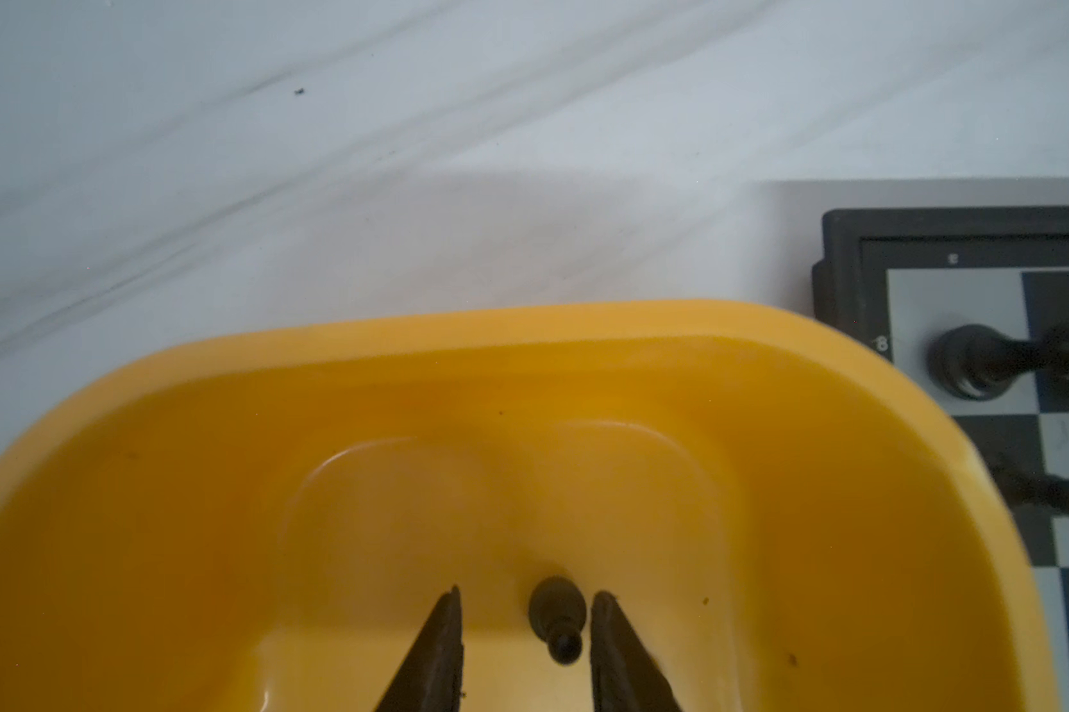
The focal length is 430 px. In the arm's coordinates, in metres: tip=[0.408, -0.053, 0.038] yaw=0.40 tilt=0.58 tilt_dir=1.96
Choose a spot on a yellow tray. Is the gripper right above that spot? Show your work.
Yellow tray: at (343, 471)
Going straight down, the gripper lands at: (523, 579)
Error right in the picture ≈ -0.051 m
Error up in the picture ≈ 0.028 m
Picture right, in the arm's axes = (cos(yaw), sin(yaw)) = (cos(0.40), sin(0.40)) = (0.921, 0.389)
Picture up, in the arm's axes = (-sin(yaw), cos(yaw)) = (-0.389, 0.921)
Move = error right * picture right + error up * picture up = -0.051 * (0.921, 0.389) + 0.028 * (-0.389, 0.921) = (-0.058, 0.006) m
Goal = tip + move = (0.408, -0.053) + (-0.058, 0.006) = (0.350, -0.047) m
Length of the move = sqrt((-0.058)^2 + 0.006^2) = 0.058 m
Lined up (within 0.02 m)? 0.058 >= 0.02, so no
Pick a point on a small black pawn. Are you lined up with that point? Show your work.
Small black pawn: at (556, 602)
Going straight down, the gripper lands at: (523, 579)
Error right in the picture ≈ 0.008 m
Error up in the picture ≈ -0.004 m
Picture right, in the arm's axes = (cos(yaw), sin(yaw)) = (cos(0.40), sin(0.40)) = (0.921, 0.389)
Picture up, in the arm's axes = (-sin(yaw), cos(yaw)) = (-0.389, 0.921)
Move = error right * picture right + error up * picture up = 0.008 * (0.921, 0.389) + (-0.004) * (-0.389, 0.921) = (0.009, -0.001) m
Goal = tip + move = (0.408, -0.053) + (0.009, -0.001) = (0.417, -0.054) m
Length of the move = sqrt(0.009^2 + (-0.001)^2) = 0.009 m
Lined up (within 0.02 m)? 0.009 < 0.02, so yes
